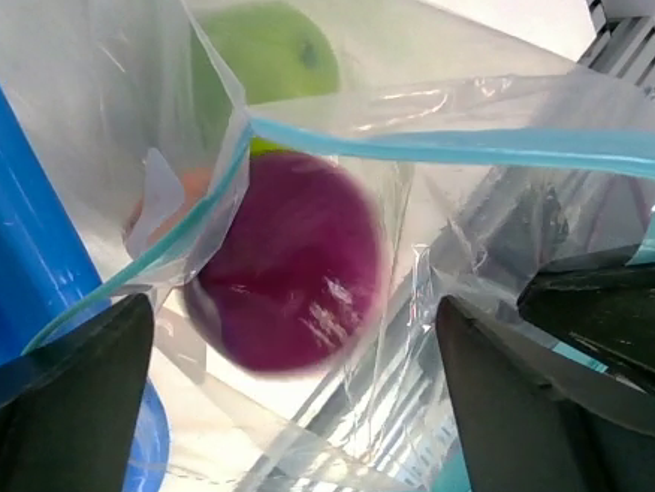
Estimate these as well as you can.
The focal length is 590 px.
Under 41 cm from the camera, the spot at (634,33)? (yes/no)
no
The spot at (47,420) closer than the spot at (543,323)? (yes/no)
yes
distance from camera to the spot at (243,0)?
31.3 cm
What is the depth value of the spot at (254,280)?
15.0 cm
Compute the norm of the vector from the spot at (566,479) to the spot at (634,33).
61.1 cm
